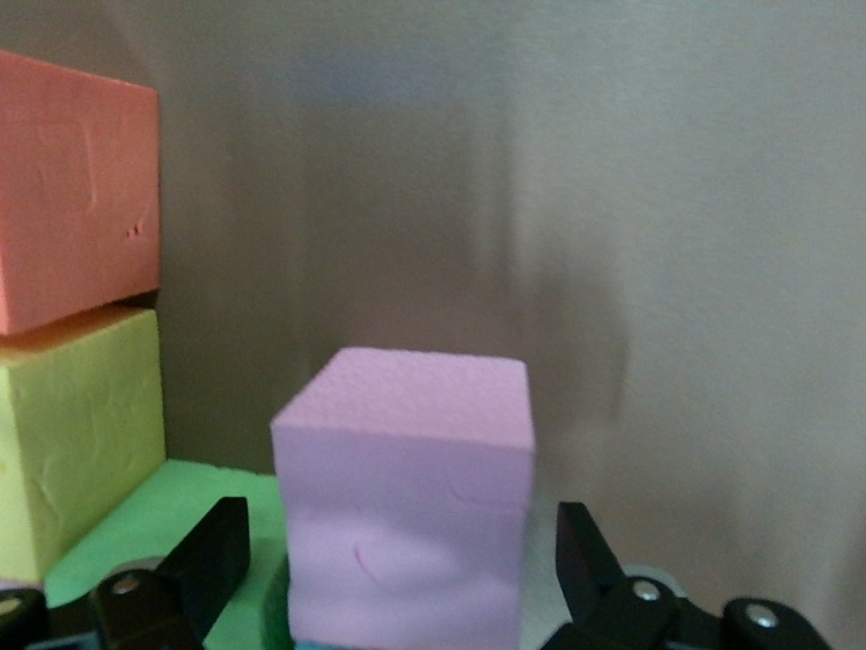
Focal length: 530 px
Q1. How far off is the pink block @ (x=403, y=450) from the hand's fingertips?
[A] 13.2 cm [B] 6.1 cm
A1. B

